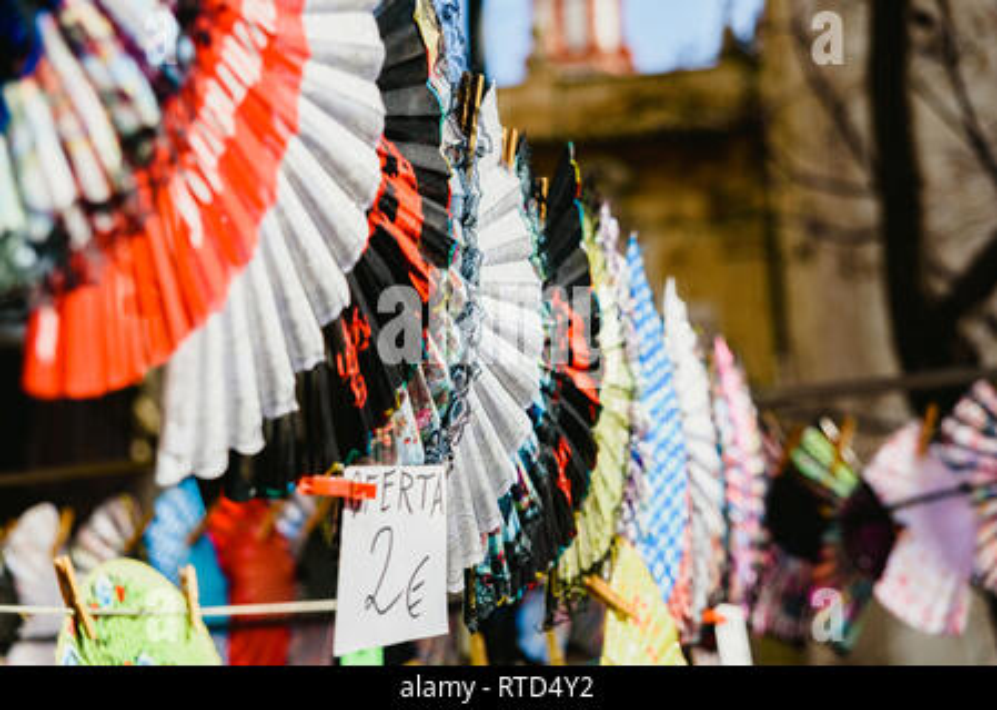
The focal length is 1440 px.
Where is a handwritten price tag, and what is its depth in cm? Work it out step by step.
Position in the image: (394, 560)
Endpoints: (378, 644), (409, 467)
Span in the image = sqrt((409 - 378)^2 + (644 - 467)^2) = 180 px
Actual span: about 13.4 cm
Depth = focal length * actual span / span in the image = 1440 * 13.4 / 180 = 107.2 cm
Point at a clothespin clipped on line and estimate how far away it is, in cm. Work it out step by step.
Position in the image: (74, 595)
Endpoints: (58, 558), (92, 637)
Span in the image = sqrt((92 - 58)^2 + (637 - 558)^2) = 86 px
Actual span: about 6.8 cm
Depth = focal length * actual span / span in the image = 1440 * 6.8 / 86 = 113.9 cm
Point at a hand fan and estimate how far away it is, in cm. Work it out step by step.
Position in the image: (496, 347)
Endpoints: (491, 89), (500, 595)
Span in the image = sqrt((500 - 491)^2 + (595 - 89)^2) = 506 px
Actual span: about 43.0 cm
Depth = focal length * actual span / span in the image = 1440 * 43.0 / 506 = 122.4 cm
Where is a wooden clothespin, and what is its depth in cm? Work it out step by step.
Position in the image: (471, 107)
Endpoints: (469, 154), (474, 74)
Span in the image = sqrt((474 - 469)^2 + (154 - 74)^2) = 80 px
Actual span: about 6.4 cm
Depth = focal length * actual span / span in the image = 1440 * 6.4 / 80 = 115.2 cm
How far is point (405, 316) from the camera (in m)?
1.03
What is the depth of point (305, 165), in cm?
94.2
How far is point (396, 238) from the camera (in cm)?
101.7
